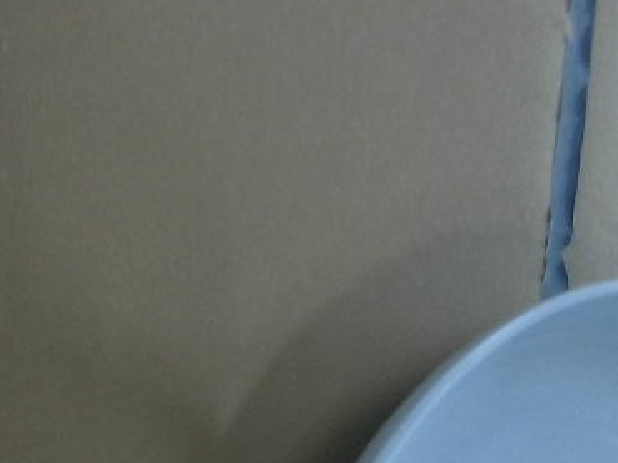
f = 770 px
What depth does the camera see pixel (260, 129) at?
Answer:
0.170 metres
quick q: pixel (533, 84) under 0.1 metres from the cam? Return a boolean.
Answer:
False
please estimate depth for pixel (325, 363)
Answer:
0.176 metres
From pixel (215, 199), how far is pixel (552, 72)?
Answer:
0.103 metres
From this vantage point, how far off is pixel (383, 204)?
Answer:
0.186 metres
